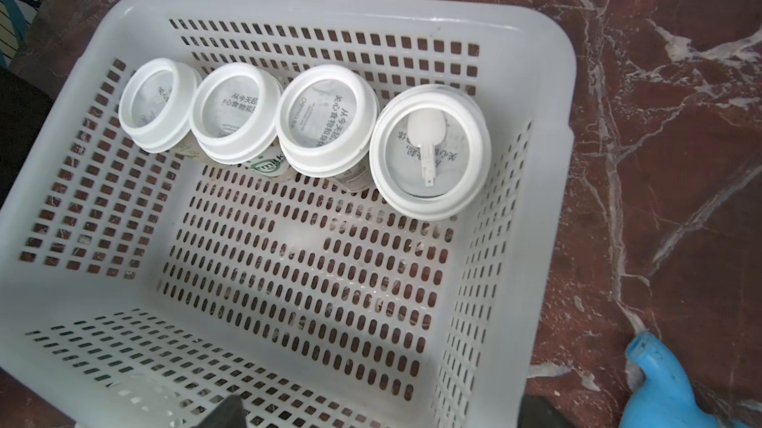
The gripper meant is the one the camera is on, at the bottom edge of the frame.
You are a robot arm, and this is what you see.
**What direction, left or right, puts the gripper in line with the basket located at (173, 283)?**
Confirmed: left.

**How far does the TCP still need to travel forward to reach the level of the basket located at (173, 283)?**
Estimated 190 mm.

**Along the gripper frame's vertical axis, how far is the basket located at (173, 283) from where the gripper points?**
You'd move 96 mm down.

